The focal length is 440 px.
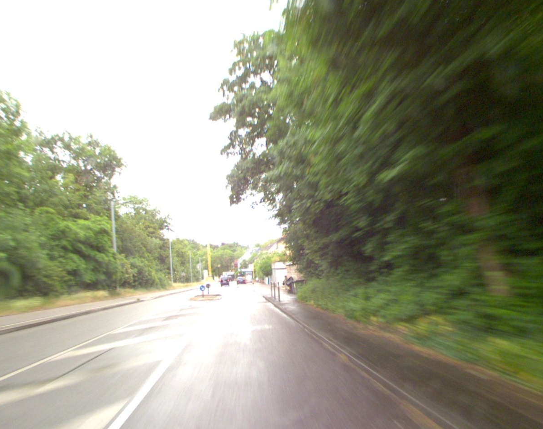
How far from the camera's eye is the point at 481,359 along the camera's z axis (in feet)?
20.4

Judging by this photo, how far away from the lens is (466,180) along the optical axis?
292 inches

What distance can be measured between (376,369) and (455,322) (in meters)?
2.32

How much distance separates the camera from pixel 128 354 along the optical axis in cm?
831

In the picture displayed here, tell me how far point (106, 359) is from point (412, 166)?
20.8 ft

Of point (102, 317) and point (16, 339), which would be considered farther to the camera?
point (102, 317)

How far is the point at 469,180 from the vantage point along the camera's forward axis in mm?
7445

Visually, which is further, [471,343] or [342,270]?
[342,270]

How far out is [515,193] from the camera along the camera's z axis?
300 inches

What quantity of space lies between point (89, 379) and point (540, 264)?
6.94 meters

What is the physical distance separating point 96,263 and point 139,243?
33183mm

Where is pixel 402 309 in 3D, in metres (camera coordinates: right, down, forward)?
(2.79, 2.06, 9.58)

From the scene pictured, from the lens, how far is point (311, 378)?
6.47m

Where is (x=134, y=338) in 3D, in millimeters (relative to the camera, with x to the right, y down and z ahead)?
(-3484, 3099, 10548)

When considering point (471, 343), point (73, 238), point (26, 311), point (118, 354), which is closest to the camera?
point (471, 343)

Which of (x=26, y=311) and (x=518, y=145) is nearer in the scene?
(x=518, y=145)

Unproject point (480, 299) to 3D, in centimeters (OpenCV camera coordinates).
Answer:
(350, 145, 757)

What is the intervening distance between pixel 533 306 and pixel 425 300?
98.7 inches

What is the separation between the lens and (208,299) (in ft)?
96.3

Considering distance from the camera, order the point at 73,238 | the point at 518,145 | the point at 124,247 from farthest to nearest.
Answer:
the point at 124,247 → the point at 73,238 → the point at 518,145

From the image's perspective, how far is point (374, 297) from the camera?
1169 centimetres

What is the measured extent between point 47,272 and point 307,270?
1714 cm

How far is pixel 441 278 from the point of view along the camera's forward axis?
333 inches
